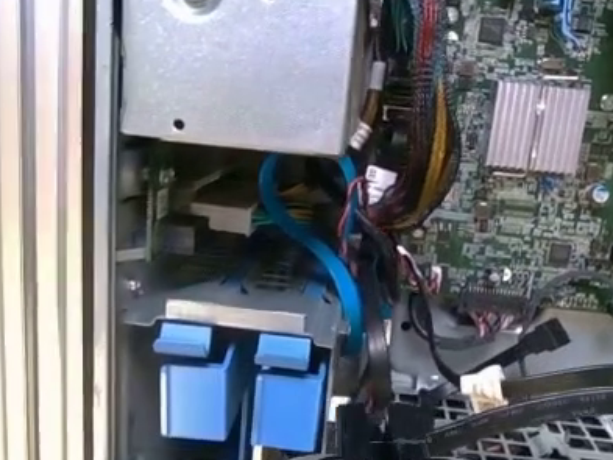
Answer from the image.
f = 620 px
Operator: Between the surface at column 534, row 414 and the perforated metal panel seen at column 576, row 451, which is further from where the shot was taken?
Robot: The perforated metal panel seen at column 576, row 451 is further away.
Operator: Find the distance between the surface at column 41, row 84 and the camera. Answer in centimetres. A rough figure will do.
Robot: About 34 cm from the camera.
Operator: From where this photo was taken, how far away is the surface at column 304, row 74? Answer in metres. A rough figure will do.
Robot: 0.16 m, roughly.
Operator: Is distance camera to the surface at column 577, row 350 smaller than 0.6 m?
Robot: Yes
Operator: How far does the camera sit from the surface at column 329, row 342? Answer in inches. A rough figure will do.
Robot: 8 in.
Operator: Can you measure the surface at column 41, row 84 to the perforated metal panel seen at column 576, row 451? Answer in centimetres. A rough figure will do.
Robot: Close to 34 cm.
